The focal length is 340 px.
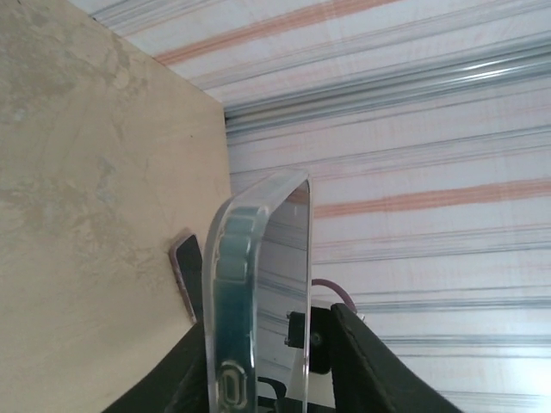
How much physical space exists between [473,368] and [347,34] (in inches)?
27.45

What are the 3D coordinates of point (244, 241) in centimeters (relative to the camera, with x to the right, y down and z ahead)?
(-0.5, 0.7, 6.4)

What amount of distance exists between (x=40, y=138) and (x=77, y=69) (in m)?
0.11

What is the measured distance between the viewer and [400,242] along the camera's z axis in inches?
28.79

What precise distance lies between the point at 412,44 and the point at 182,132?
437 millimetres

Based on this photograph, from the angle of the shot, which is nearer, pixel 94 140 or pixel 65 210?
pixel 65 210

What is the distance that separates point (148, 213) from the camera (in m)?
0.49

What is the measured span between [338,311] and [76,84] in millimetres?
427

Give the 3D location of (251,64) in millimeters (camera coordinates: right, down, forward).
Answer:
(-37, -254, 605)

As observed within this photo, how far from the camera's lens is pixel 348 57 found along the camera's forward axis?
615 mm

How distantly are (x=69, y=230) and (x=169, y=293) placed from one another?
0.20 metres

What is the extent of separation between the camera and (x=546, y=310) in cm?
65.1

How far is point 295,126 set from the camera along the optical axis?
0.80m

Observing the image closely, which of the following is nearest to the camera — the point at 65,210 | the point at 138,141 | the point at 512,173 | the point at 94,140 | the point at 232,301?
the point at 232,301

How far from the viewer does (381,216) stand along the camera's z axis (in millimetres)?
743

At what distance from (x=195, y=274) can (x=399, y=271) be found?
442 millimetres

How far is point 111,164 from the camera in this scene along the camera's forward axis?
1.411 ft

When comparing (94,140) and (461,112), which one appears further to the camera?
(461,112)

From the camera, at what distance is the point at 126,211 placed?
0.45 metres

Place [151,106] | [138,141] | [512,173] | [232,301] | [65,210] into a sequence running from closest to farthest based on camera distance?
1. [232,301]
2. [65,210]
3. [138,141]
4. [151,106]
5. [512,173]

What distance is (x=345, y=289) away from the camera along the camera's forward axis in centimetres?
76.5

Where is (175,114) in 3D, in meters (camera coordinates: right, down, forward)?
(-0.170, -0.158, 0.586)
